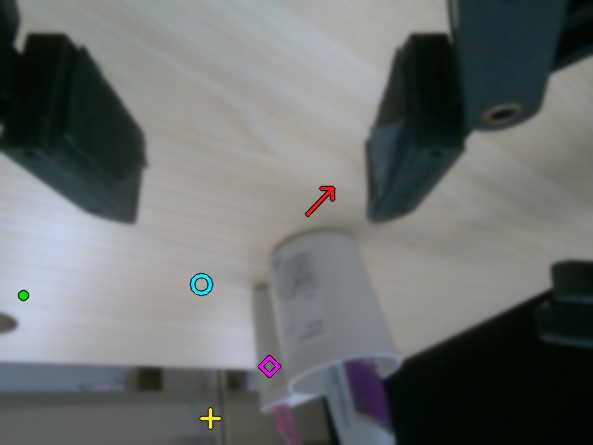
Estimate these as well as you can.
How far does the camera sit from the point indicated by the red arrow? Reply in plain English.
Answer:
Somewhere near 259 millimeters.
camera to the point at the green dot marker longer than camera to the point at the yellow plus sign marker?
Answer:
No
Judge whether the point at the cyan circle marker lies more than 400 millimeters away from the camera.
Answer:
No
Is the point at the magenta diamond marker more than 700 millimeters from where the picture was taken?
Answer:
No
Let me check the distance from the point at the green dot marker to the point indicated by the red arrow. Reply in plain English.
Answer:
It's about 239 millimeters.
